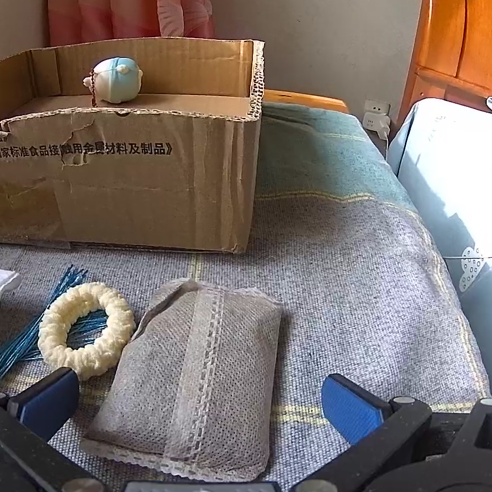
**If the cream scrunchie were pushed straight toward the grey fabric pouch, which way would it move from the camera's view, right or left?**
Right.

**Would nudging the camera rightward bring the cream scrunchie closer to the middle of the view?**
No.

